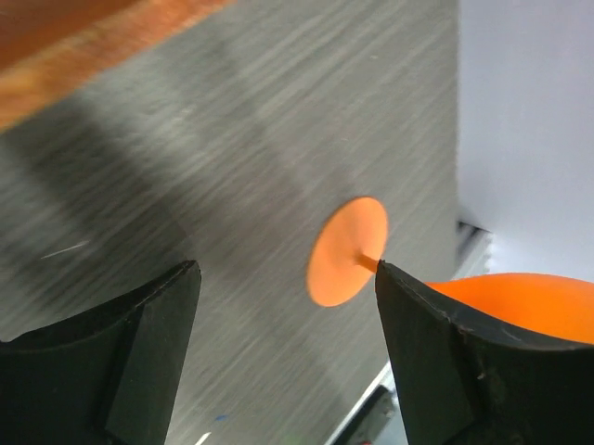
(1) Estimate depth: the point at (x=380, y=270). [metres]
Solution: 0.145 metres
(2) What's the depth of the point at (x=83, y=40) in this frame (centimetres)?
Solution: 9.7 centimetres
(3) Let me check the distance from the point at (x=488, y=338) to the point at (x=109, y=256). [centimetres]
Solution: 11.7 centimetres
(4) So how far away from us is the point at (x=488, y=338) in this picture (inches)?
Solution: 2.7 inches
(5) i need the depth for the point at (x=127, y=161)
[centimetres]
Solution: 11.9 centimetres
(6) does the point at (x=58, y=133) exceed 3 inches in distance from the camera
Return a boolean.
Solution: true
